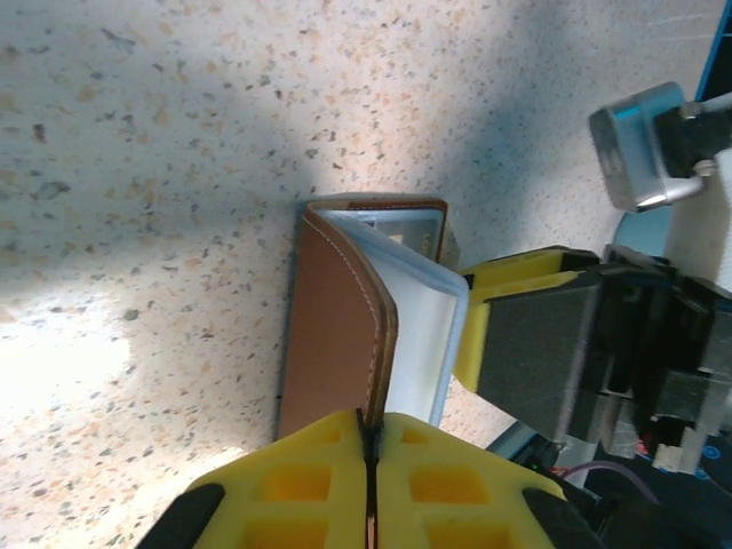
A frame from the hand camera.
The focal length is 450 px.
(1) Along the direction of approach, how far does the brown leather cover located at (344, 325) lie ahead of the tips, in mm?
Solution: 28
